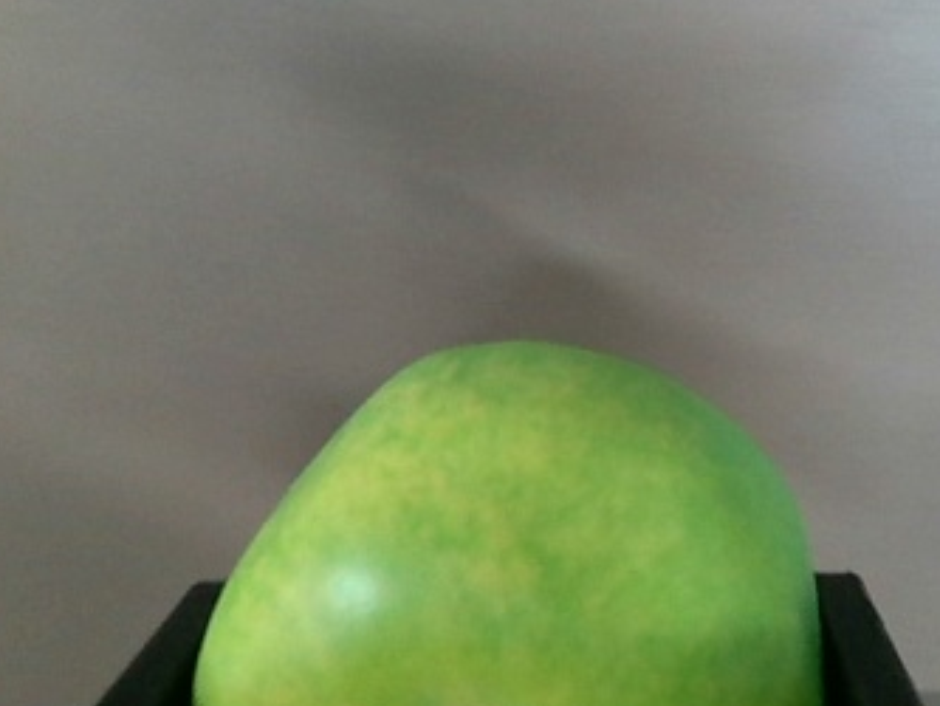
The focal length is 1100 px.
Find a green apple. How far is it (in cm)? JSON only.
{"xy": [515, 636], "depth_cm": 11.3}
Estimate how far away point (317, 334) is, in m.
0.266
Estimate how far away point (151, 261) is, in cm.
27.1
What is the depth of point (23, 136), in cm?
27.2
